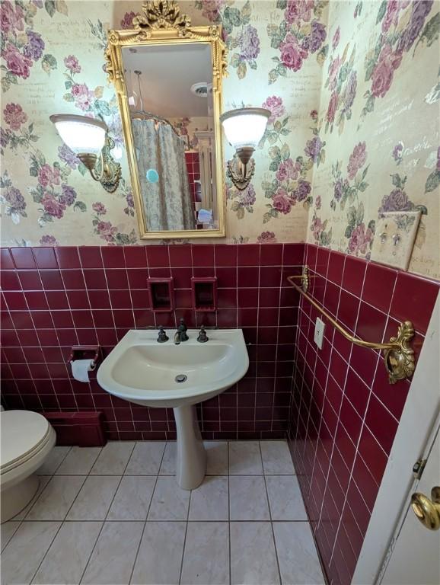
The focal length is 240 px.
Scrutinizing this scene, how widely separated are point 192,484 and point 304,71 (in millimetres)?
2040

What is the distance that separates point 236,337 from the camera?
1238 millimetres

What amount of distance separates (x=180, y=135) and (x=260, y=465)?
6.00ft

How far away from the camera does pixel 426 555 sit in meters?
0.46

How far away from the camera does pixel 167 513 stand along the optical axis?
1.20 m

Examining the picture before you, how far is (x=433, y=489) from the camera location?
45cm

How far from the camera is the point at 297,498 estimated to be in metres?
1.26

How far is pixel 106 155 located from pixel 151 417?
1.49 metres

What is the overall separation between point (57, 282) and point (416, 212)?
1460 millimetres

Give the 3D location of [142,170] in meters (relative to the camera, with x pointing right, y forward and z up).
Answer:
(-0.35, 1.07, 0.56)

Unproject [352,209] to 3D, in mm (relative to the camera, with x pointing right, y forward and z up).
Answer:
(423, 751, 263)

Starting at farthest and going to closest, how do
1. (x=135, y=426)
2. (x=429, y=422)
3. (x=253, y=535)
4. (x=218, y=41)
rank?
1. (x=135, y=426)
2. (x=253, y=535)
3. (x=218, y=41)
4. (x=429, y=422)

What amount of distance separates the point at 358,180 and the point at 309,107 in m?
0.51

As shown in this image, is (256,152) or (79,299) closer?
(256,152)

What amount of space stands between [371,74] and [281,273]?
750mm

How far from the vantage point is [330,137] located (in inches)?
35.2

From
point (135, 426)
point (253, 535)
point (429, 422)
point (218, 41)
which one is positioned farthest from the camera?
point (135, 426)

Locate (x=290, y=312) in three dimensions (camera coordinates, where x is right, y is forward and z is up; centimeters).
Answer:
(38, 126, -11)

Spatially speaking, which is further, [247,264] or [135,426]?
[135,426]

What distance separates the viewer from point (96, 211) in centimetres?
113

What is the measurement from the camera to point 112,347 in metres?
1.34

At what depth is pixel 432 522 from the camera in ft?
1.41

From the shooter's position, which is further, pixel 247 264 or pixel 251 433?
pixel 251 433
